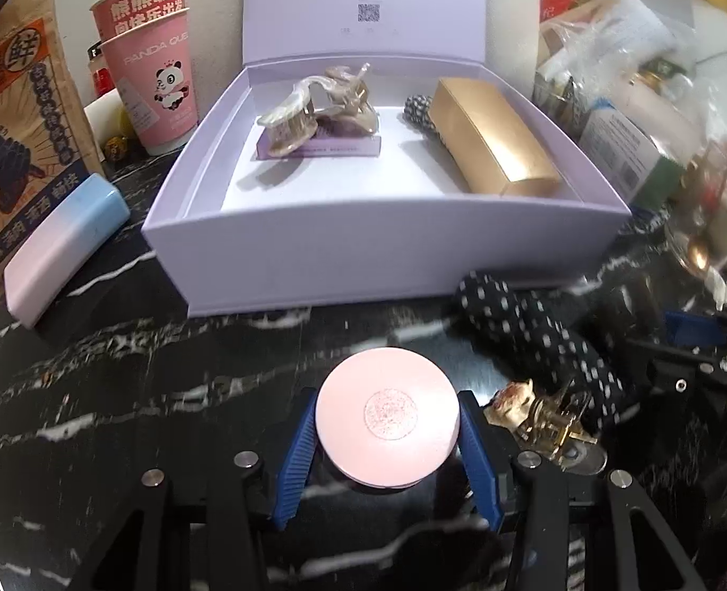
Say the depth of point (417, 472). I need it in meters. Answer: Roughly 0.092 meters.
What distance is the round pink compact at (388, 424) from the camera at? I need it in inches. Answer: Roughly 4.0 inches.
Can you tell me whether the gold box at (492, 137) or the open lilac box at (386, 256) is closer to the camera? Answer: The open lilac box.
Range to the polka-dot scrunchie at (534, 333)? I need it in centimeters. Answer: Roughly 12.0 centimeters.
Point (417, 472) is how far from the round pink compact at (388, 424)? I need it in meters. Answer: Roughly 0.019 meters.
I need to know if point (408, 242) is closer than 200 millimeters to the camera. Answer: Yep.
